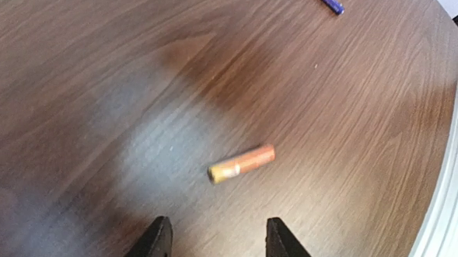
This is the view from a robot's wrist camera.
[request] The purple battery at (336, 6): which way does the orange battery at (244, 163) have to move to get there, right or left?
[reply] right
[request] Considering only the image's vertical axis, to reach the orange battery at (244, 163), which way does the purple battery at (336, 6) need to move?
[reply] down
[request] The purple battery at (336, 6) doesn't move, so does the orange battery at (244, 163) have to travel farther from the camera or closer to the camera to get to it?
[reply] farther
